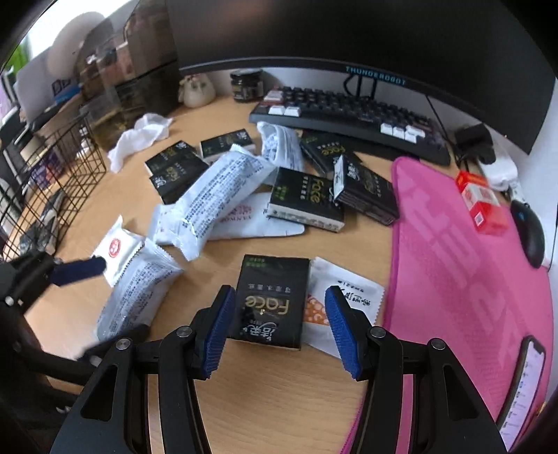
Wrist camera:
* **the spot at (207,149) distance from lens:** 0.238m
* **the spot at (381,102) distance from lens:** 0.303m
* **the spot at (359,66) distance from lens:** 0.178m
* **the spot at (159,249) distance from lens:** 0.168m
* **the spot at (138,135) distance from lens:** 0.288m
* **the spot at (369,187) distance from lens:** 0.170m
